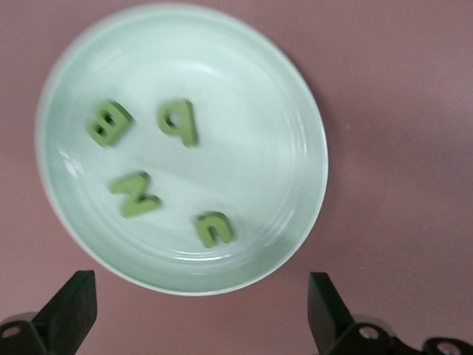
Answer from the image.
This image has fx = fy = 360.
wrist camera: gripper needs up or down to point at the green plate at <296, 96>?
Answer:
up
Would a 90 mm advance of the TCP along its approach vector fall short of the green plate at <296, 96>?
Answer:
no
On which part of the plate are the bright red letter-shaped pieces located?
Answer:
The letter-shaped pieces are green, not red.
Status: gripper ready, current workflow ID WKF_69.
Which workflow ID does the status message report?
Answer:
The workflow ID is WKF_69.
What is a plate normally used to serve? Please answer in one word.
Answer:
Food
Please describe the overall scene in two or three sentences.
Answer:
A pale, mint-tinted round plate rests on a dusty pink surface and holds four small green pieces shaped like letters. Two black gripper fingers are visible at the lower edge of the view.
